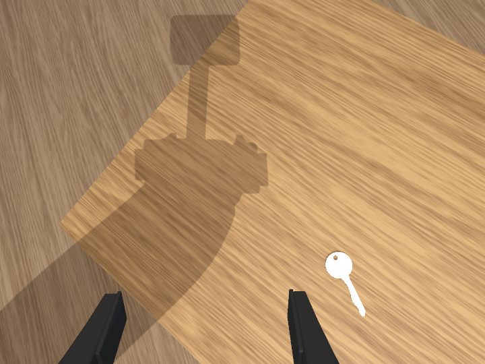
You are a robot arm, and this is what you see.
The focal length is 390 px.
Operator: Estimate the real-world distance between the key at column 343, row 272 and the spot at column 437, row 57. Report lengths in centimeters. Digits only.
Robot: 22.0
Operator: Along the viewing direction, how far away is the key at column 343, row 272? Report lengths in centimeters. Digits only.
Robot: 32.8
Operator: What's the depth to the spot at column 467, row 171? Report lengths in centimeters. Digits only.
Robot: 33.5
